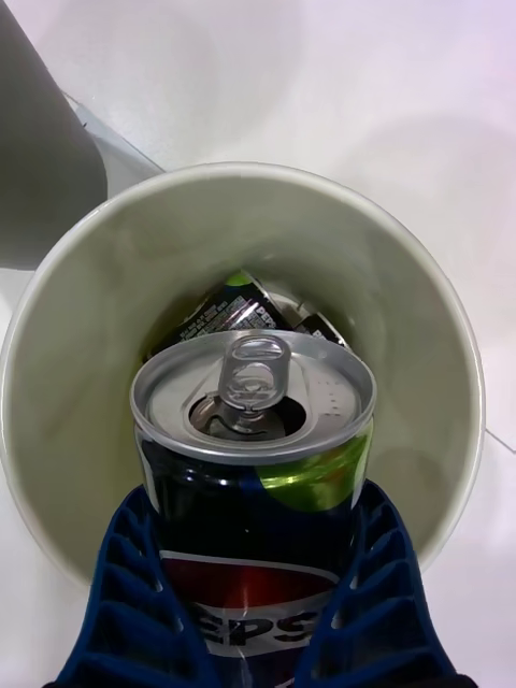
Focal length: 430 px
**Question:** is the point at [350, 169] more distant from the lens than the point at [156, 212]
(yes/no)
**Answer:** yes

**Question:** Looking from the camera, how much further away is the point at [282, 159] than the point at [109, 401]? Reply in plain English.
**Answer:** The distance from the camera to the point at [282, 159] minus the distance to the point at [109, 401] comes out to 12.4 centimetres.

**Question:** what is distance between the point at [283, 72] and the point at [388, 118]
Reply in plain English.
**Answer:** The actual distance between the point at [283, 72] and the point at [388, 118] is close to 10.9 centimetres.

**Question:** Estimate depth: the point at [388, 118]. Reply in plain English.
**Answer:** The distance from the camera to the point at [388, 118] comes out to 39.3 centimetres.

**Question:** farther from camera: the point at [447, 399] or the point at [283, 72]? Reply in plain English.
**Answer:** Measured from the camera, the farther of the point at [447, 399] and the point at [283, 72] is the point at [283, 72].

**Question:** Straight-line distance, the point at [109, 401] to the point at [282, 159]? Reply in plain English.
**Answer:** The segment joining the point at [109, 401] and the point at [282, 159] has a length of 27.3 centimetres.

